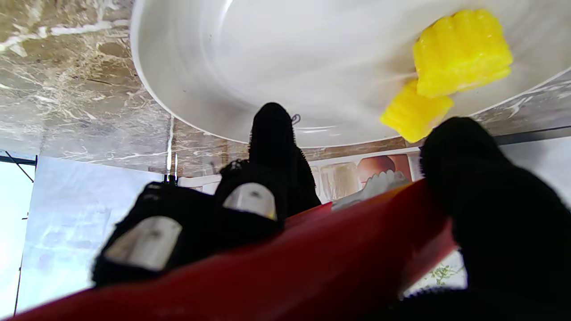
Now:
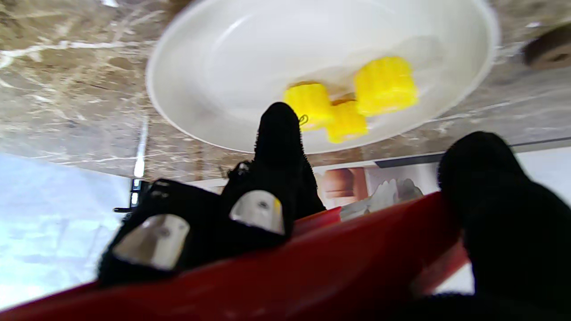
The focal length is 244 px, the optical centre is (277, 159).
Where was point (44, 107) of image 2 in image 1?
[51, 108]
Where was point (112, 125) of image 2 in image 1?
[125, 123]
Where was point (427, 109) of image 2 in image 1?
[516, 83]
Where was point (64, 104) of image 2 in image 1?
[70, 104]
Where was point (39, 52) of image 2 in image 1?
[20, 45]
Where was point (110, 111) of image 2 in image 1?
[119, 108]
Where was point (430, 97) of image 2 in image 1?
[523, 65]
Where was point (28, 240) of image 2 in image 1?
[78, 227]
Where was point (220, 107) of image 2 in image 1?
[237, 96]
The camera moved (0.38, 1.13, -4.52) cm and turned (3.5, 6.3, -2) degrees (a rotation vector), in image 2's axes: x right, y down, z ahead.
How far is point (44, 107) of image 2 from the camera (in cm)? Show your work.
In image 1: (51, 108)
Lens distortion: small
Without the rotation = (51, 108) rotated by (-3.5, -6.3, 2) degrees = (1, 109)
Shift in x = 1 - 44 = -43 px
Pixels from centre = 1 - 277 = -276 px
Depth = (focal length * move right - pixels from centre * move ahead) / shift = (244 * 0.38 - (-276) * (-4.52)) / (-43) = (92.72 - 1247.52) / (-43) = -1154.8 / (-43) = 26.9 cm
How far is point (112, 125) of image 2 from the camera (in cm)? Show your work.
In image 1: (125, 123)
Lens distortion: small
Without the rotation = (125, 123) rotated by (-3.5, -6.3, 2) degrees = (88, 130)
Shift in x = 88 - 112 = -24 px
Pixels from centre = 88 - 277 = -189 px
Depth = (focal length * move right - pixels from centre * move ahead) / shift = (244 * 0.38 - (-189) * (-4.52)) / (-24) = (92.72 - 854.28) / (-24) = -761.56 / (-24) = 31.7 cm
